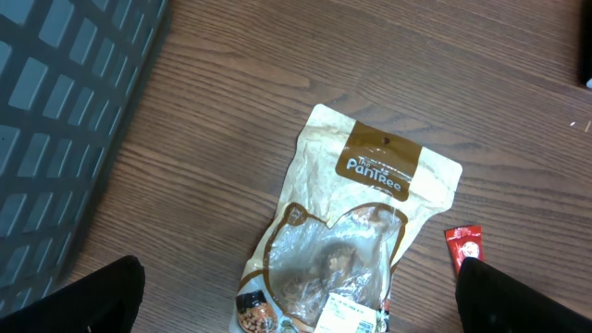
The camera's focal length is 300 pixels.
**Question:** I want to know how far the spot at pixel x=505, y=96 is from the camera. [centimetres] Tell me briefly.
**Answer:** Relative to the camera, the spot at pixel x=505, y=96 sits at a depth of 31.3 centimetres.

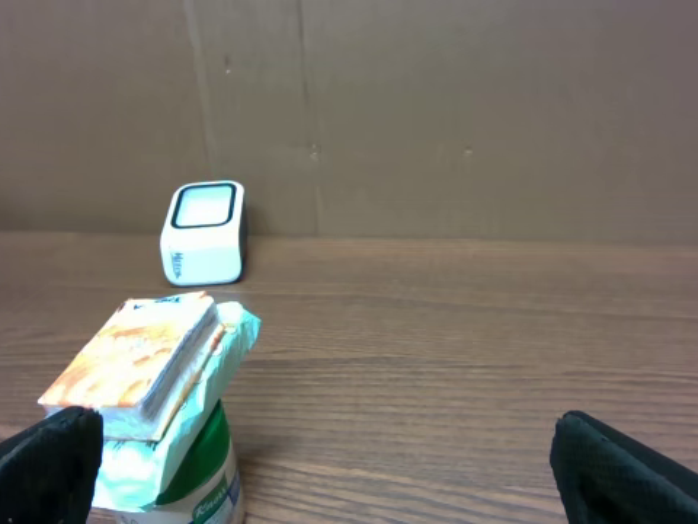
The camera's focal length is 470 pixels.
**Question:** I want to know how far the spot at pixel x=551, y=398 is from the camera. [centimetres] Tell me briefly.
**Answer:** Relative to the camera, the spot at pixel x=551, y=398 sits at a depth of 35.4 centimetres.

